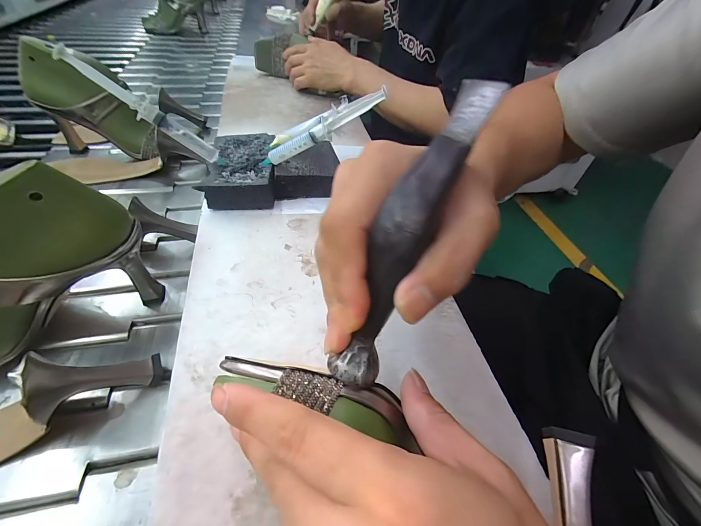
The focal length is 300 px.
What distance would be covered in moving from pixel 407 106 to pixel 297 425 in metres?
0.554

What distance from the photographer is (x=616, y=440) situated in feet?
1.033

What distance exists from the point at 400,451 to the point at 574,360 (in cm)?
46.0

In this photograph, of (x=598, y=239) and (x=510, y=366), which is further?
(x=598, y=239)

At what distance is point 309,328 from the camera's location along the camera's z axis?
0.875 ft

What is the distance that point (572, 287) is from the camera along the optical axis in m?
0.462

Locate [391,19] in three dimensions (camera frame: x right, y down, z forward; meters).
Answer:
(0.094, -0.551, 0.687)

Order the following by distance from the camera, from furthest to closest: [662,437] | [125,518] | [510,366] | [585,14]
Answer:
[585,14] → [510,366] → [662,437] → [125,518]

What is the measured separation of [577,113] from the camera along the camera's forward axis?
0.275 m

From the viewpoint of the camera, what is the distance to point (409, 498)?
9.3cm

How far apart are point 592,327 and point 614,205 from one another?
1.241 m

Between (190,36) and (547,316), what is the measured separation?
4.654 ft

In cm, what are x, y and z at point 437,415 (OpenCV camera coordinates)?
(4.2, 7.4, 14.8)

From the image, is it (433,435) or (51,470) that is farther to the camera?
(51,470)

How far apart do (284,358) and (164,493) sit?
0.106 metres

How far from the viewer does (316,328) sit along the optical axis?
267 mm

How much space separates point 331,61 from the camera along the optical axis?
57.3cm

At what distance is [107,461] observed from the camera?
0.785 feet

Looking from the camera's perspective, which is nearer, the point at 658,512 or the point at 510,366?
the point at 658,512

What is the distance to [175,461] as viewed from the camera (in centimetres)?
19.5

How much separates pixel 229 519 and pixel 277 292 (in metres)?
0.166

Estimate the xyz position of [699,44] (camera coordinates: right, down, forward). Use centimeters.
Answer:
(23.3, -14.5, 20.2)

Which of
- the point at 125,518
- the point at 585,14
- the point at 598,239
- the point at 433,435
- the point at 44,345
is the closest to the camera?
the point at 433,435
